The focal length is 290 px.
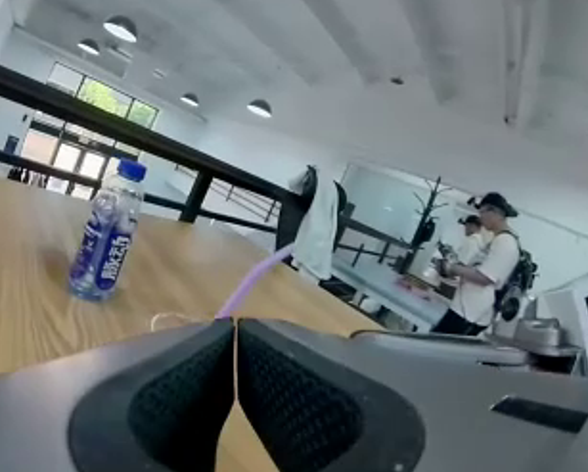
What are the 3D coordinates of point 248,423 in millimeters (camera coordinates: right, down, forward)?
(-46, 228, 328)

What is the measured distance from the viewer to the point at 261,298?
72.1 cm

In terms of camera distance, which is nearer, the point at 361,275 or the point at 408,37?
the point at 361,275

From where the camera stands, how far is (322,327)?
2.402 ft

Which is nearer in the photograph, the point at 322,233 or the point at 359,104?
the point at 322,233

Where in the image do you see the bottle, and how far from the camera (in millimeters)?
[104, 231], 333 millimeters

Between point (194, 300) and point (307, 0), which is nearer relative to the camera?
point (194, 300)

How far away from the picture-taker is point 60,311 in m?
0.304

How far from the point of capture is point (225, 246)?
99.3cm

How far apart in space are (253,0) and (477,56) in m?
3.505

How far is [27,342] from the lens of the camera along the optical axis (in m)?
0.232

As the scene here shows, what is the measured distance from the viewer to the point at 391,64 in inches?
178.02

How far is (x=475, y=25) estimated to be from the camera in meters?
2.805

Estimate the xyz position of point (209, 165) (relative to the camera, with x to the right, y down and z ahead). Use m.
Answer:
(-0.337, -0.280, 1.107)

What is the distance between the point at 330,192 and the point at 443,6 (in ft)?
10.848

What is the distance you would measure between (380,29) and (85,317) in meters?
4.922

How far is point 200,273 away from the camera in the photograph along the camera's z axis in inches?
26.55

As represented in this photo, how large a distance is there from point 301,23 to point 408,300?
4.549 metres

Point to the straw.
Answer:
(244, 283)
